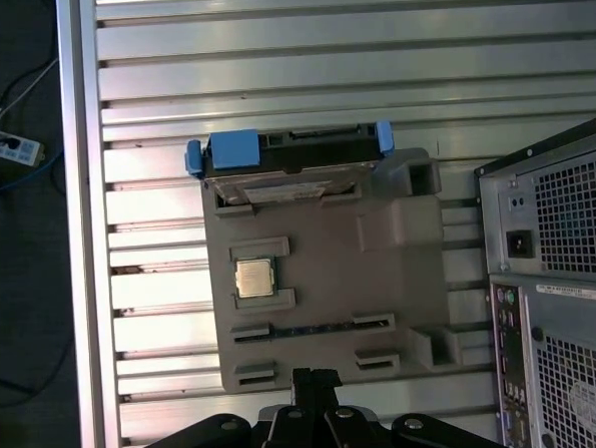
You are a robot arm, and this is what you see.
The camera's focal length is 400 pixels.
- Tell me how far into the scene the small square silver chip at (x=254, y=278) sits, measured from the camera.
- 35 cm
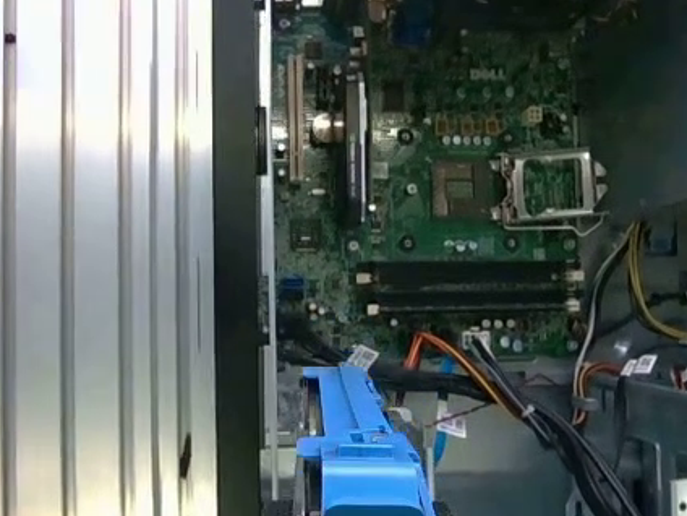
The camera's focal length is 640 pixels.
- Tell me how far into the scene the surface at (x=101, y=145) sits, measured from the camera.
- 45 cm
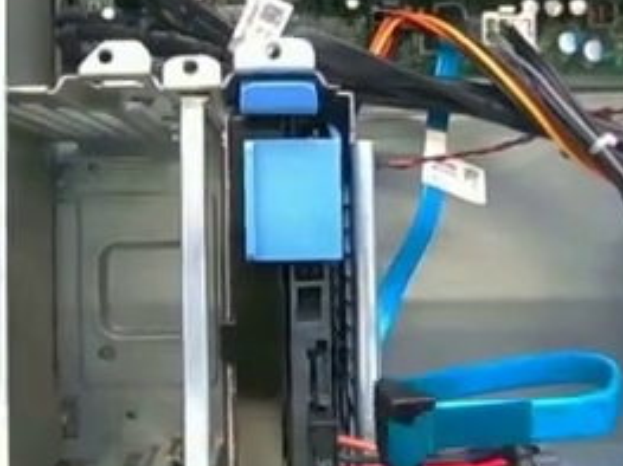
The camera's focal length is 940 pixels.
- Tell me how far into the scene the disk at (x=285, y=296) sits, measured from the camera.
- 21 cm
